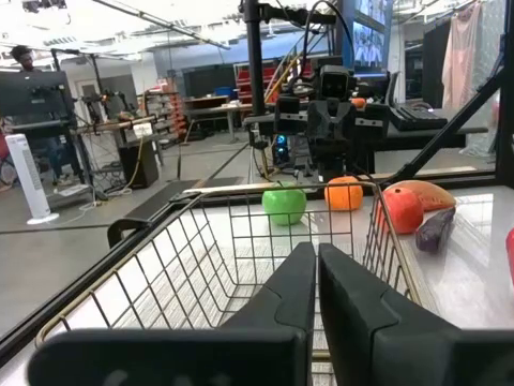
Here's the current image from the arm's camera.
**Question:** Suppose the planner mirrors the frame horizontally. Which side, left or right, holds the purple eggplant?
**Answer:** Left.

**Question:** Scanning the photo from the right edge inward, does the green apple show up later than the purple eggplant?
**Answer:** Yes.

